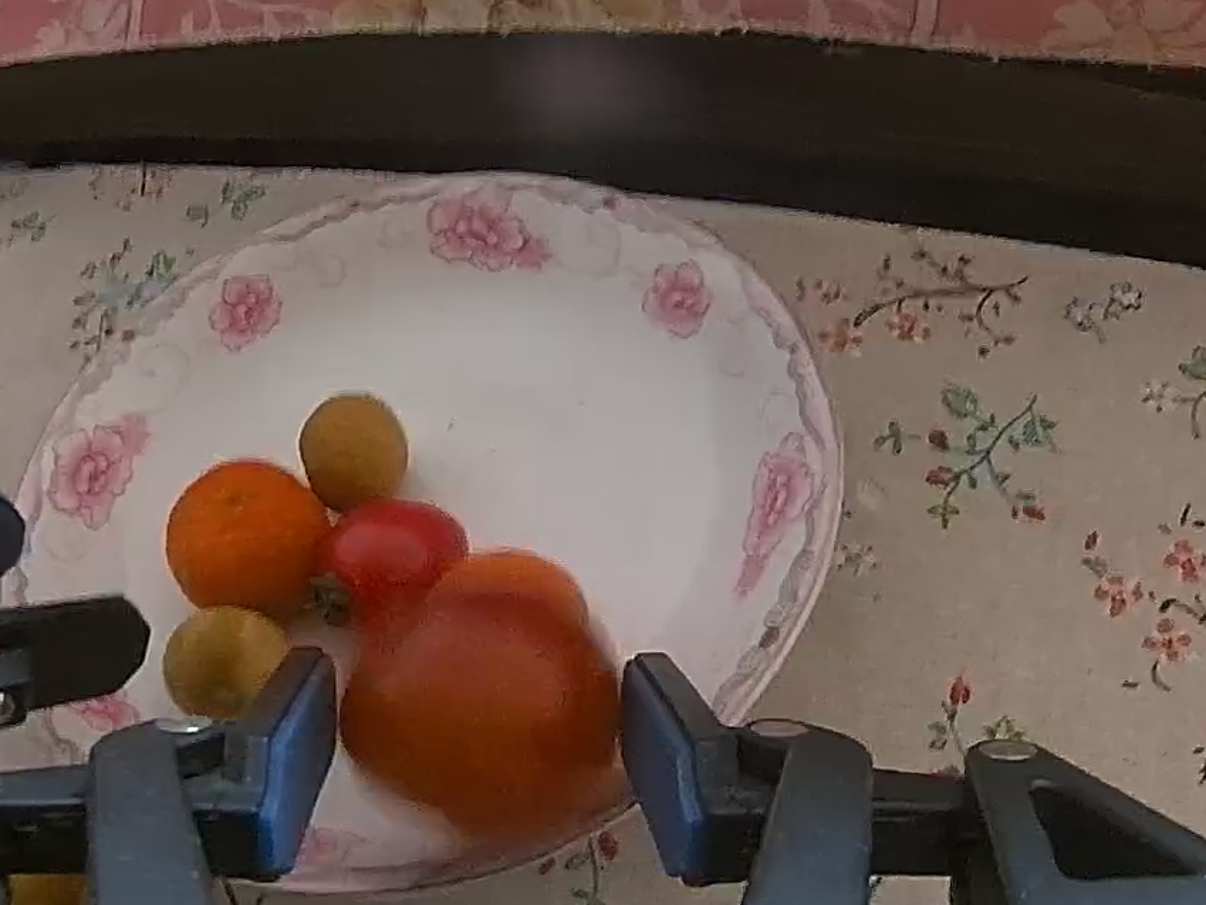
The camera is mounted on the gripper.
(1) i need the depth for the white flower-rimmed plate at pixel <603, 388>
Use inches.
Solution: It's about 9.8 inches away.
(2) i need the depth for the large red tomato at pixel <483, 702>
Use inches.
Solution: It's about 5.1 inches away.
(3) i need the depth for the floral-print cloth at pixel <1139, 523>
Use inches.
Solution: It's about 7.8 inches away.
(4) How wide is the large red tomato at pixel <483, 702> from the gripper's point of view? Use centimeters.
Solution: That'd be about 3.7 centimeters.
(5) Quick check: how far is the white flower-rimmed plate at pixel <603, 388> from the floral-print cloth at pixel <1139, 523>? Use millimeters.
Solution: Looks like 129 millimeters.
